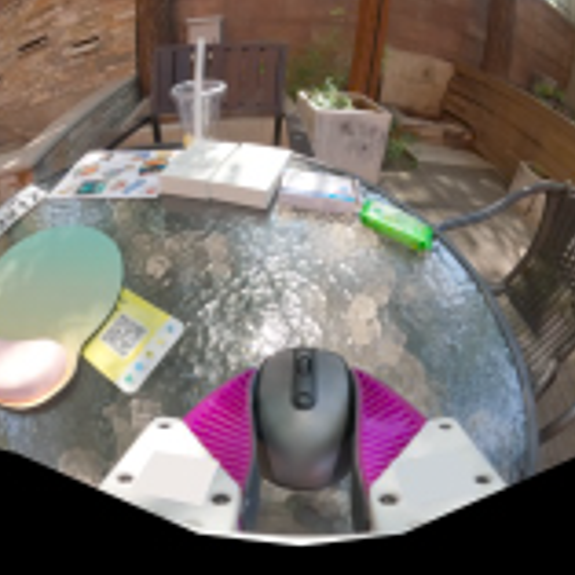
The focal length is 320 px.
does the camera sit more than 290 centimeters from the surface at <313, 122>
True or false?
False.
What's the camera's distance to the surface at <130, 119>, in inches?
74.6 inches.
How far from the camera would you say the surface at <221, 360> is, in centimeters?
24.8 centimeters.
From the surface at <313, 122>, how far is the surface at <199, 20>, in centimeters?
192.9 centimeters.
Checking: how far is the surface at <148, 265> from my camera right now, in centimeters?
30.9 centimeters.
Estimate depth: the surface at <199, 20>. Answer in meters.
2.049 meters.
